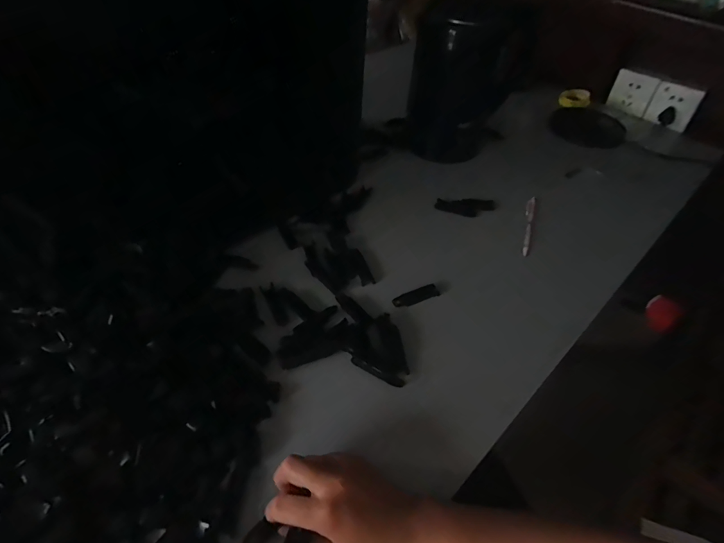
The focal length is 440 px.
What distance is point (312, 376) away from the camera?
48.3cm

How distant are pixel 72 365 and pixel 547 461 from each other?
64.8 cm

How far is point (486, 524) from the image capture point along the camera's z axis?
1.195 ft

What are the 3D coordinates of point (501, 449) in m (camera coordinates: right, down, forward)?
(0.221, 0.282, 0.699)

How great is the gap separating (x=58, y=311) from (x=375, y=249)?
14.90 inches

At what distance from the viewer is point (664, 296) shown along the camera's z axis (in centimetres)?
120.4

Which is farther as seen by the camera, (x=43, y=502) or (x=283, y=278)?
(x=283, y=278)

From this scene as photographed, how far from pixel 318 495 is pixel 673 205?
3.067 ft

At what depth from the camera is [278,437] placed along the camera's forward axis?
0.439m

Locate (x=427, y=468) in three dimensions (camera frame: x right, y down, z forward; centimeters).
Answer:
(6.3, 19.1, 42.8)

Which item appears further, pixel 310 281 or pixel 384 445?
pixel 310 281

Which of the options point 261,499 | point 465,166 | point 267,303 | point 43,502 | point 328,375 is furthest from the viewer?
point 465,166

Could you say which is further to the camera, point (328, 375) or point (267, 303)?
point (267, 303)

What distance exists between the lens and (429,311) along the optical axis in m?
0.572

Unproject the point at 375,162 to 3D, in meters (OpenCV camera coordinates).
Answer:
(0.023, -0.182, 0.735)

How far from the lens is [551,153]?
0.902m

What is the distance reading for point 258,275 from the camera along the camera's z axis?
1.894 feet

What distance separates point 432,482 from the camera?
419mm

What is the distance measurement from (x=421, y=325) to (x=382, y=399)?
0.385ft

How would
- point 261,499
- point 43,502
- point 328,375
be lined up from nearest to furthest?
1. point 43,502
2. point 261,499
3. point 328,375

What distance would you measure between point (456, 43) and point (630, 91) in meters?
0.586

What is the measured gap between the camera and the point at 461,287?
1.989 feet

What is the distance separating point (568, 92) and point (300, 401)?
0.963 meters
